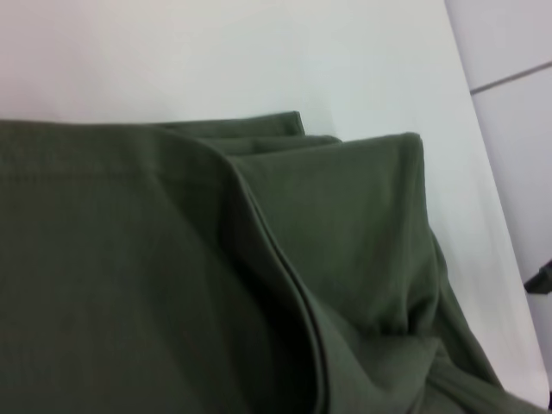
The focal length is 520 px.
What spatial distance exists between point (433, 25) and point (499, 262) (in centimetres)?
28.4

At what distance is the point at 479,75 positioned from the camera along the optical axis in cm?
66.2

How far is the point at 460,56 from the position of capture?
671 mm

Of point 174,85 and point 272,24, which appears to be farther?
point 272,24

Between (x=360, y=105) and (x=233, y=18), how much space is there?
144 mm

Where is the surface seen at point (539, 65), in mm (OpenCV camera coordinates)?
(317, -170, 624)

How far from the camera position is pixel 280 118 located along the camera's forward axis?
31.3 cm

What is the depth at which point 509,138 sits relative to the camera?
0.66 m

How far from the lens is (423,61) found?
552 mm

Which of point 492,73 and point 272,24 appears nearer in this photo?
point 272,24

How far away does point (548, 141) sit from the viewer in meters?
0.64

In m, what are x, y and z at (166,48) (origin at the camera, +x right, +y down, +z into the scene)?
(-0.050, -0.078, 0.254)

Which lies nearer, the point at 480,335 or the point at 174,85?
the point at 174,85

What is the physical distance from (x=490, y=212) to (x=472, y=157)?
70 mm

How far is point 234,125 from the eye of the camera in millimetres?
279

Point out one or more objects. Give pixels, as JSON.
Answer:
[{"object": "hem", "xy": [292, 272]}]

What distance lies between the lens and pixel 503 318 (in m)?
0.57
